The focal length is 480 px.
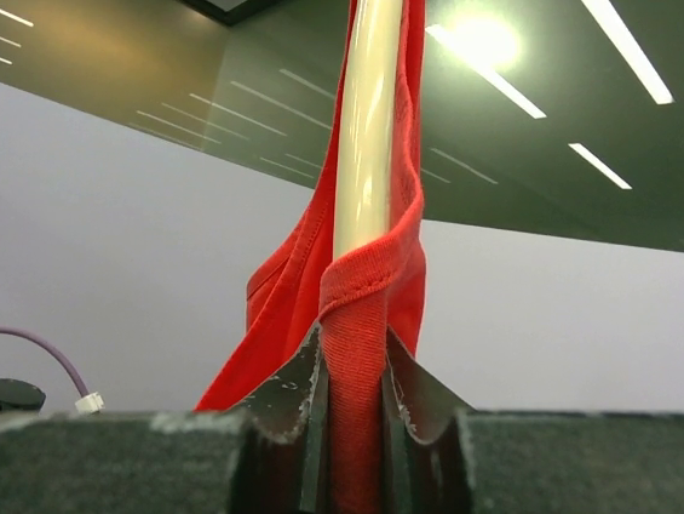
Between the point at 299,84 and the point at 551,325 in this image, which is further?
the point at 299,84

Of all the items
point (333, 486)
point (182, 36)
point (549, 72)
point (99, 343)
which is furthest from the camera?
point (182, 36)

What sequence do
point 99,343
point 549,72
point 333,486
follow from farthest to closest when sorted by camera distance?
point 549,72 → point 99,343 → point 333,486

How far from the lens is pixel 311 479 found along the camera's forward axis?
0.205ft

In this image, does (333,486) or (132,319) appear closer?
(333,486)

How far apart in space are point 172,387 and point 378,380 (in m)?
0.863

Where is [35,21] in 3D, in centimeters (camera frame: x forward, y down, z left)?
(149.6, -72.0, 93.6)

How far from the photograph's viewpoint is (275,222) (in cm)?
100.0

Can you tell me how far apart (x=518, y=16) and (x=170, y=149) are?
2.574 feet

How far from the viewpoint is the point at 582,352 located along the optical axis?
0.657m

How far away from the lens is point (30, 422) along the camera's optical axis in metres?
0.035

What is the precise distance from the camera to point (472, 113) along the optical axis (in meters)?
1.064

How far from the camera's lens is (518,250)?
0.787 metres

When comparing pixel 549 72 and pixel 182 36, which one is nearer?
pixel 549 72

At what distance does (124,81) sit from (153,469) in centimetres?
187.9

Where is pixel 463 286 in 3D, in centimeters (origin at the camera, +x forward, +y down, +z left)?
(83.2, 5.3, -21.5)

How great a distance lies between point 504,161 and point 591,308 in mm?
440

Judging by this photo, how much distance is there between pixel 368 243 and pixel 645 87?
1002 millimetres

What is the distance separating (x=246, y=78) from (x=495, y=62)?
1084 millimetres

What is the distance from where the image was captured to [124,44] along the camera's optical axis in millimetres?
1661

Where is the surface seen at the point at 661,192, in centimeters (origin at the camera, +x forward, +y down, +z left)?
(83.4, -11.8, -58.2)

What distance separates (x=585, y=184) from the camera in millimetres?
912

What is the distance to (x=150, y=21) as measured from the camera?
1727mm
